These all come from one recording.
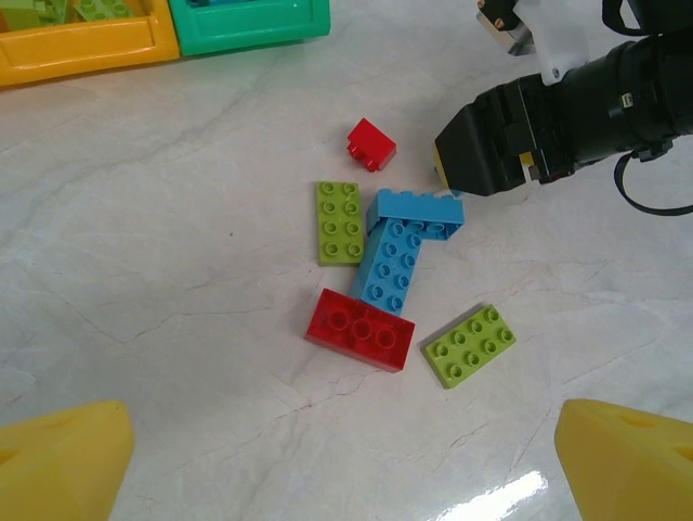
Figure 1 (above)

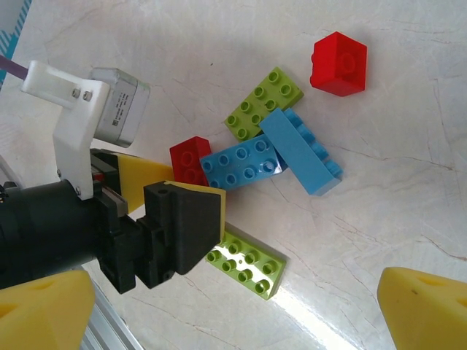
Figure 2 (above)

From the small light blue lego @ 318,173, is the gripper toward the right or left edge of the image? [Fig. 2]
Left.
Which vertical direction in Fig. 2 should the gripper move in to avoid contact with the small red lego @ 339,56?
Down.
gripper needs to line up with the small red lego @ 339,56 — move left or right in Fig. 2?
Right.
